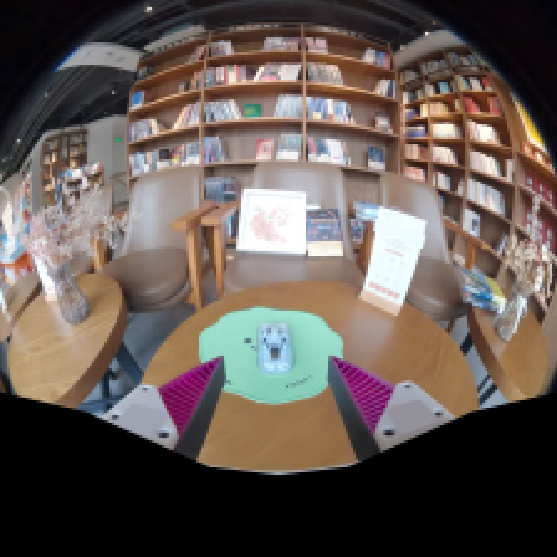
[request] Judging from the image, how far is point (336, 309) from point (138, 396)? Report lengths in centimeters. Tell me briefly.
[reply] Straight line: 42.7 cm.
[request] How far is point (376, 180) from where the picture was taken? Report lengths in centimeters. Answer in a sentence.
[reply] Point (376, 180) sits about 190.8 cm away.
[request] How far is point (292, 309) away from point (329, 277)? Report lengths in centimeters. Tell me briefly.
[reply] Just about 35.5 cm.
